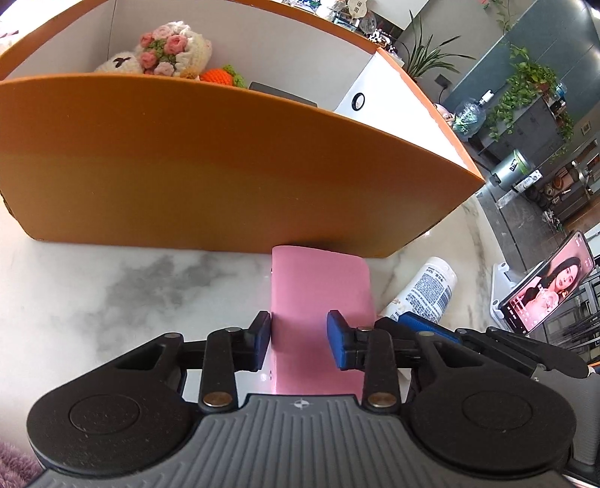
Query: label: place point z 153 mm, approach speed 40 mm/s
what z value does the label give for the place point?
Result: 153 mm
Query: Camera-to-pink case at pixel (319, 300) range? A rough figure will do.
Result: around 163 millimetres
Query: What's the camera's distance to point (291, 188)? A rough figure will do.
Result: around 135 millimetres
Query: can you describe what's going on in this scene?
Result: a dark gripper is reaching toward a flat pink item on a pale table, next to a big open box with an orange-brown outside and some crocheted things in it. a white tube lies nearby and a phone on a stand shows a picture of a person. the room behind has green plants and a large water bottle.
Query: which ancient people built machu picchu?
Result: the inca
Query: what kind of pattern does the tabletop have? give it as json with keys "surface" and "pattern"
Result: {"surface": "tabletop", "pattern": "grey marble-like veining on white"}
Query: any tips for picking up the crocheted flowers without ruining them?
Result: grip gently, don't squash them
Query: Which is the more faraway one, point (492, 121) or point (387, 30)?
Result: point (492, 121)
